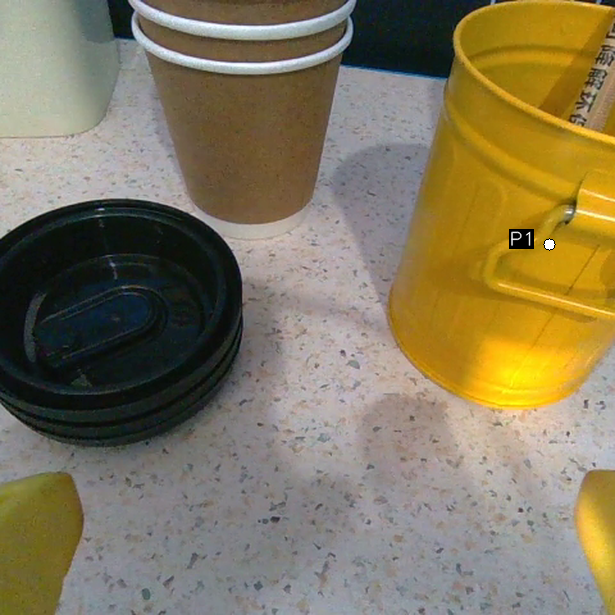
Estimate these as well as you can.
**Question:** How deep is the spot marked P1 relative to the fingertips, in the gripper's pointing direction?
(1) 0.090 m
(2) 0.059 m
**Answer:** (2)

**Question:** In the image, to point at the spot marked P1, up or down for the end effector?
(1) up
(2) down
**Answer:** (1)

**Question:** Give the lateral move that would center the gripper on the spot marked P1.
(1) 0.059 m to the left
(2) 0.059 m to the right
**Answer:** (2)

